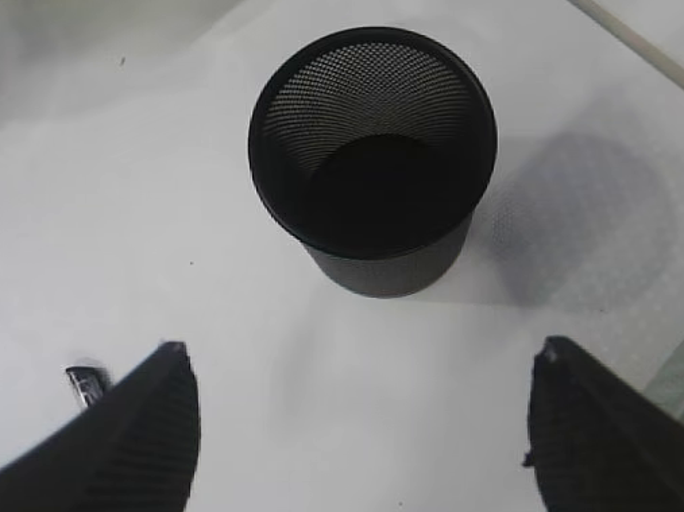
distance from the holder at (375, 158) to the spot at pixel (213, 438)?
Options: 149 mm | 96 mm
149 mm
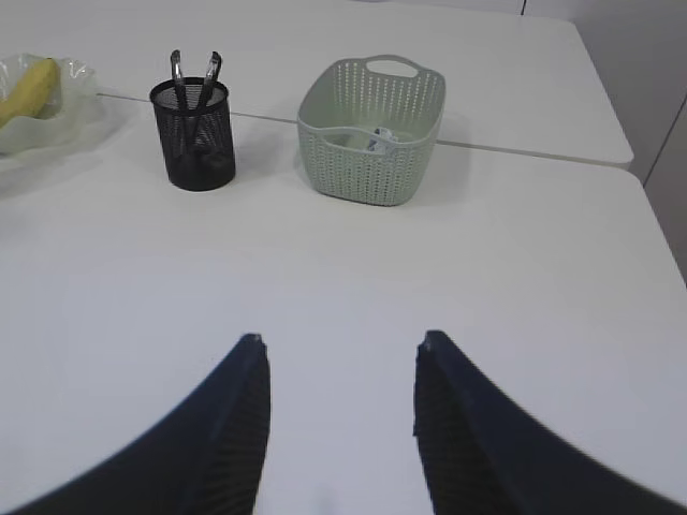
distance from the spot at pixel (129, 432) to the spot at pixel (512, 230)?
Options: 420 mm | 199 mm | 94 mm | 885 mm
420 mm
